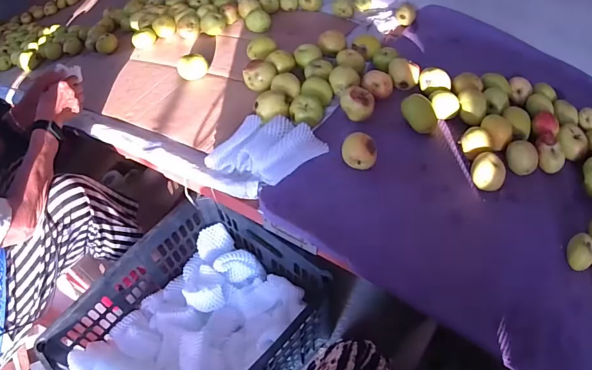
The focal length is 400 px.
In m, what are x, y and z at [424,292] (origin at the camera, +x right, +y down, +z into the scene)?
(0.173, 0.131, 0.488)

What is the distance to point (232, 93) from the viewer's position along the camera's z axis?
0.79 metres

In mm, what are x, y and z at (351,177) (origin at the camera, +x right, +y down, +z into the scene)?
(87, -12, 613)

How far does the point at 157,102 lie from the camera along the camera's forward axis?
80.7 centimetres

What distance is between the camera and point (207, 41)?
0.95m

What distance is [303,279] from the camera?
74.0 centimetres

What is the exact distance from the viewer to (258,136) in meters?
0.64

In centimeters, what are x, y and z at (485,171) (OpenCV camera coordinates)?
(29.4, -3.1, 56.3)

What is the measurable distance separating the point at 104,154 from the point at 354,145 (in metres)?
0.84

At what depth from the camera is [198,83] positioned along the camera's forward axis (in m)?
0.83

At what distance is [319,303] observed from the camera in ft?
2.29

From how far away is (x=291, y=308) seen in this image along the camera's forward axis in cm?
73.6

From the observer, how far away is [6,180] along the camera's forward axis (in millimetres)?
721
